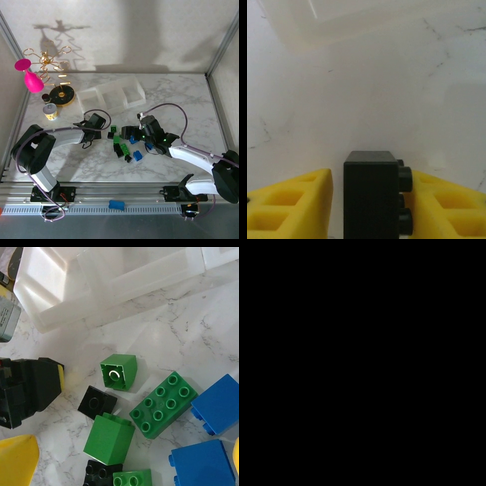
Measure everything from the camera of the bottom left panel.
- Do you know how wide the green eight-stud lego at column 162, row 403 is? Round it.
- around 0.03 m
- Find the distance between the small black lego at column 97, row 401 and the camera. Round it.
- around 0.22 m
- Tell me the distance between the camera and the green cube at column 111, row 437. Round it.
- around 0.19 m
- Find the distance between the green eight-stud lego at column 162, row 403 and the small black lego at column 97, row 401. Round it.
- around 0.07 m
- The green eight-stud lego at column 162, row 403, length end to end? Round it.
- around 0.06 m
